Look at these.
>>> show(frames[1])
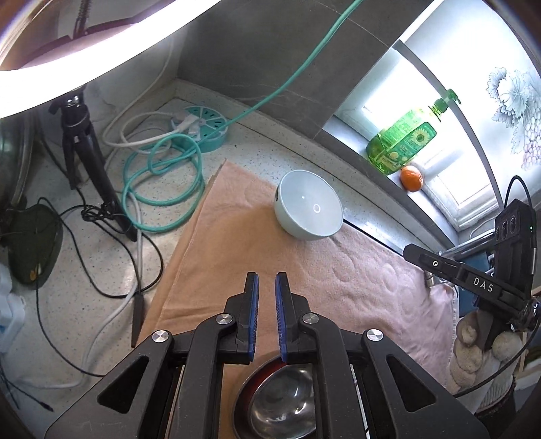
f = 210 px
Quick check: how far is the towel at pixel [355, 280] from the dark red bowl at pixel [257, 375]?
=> approximately 24.9 centimetres
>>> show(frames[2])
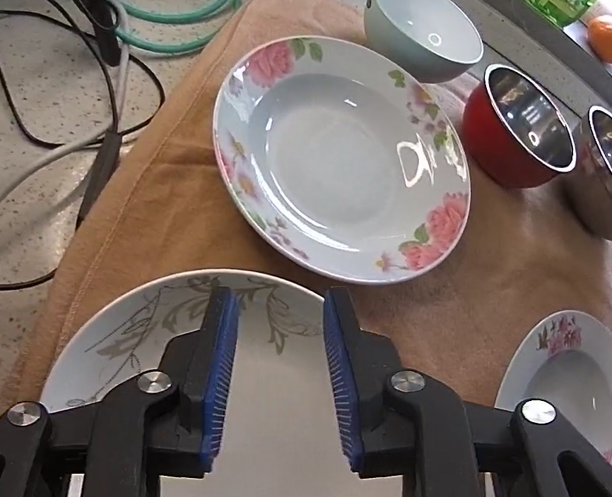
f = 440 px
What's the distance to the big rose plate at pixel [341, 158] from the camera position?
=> approximately 28.8 centimetres
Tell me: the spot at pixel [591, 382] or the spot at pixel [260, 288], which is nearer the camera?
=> the spot at pixel [260, 288]
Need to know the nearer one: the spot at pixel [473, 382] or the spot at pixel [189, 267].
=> the spot at pixel [189, 267]
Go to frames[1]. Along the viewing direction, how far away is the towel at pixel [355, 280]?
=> approximately 33.5 centimetres
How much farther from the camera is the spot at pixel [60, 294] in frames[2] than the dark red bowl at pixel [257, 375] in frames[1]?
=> 3.9 centimetres
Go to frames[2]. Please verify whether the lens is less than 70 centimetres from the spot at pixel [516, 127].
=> yes
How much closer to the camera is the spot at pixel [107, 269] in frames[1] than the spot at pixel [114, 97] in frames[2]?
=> 6.2 centimetres
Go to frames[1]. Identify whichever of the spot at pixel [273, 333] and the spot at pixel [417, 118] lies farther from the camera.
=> the spot at pixel [417, 118]
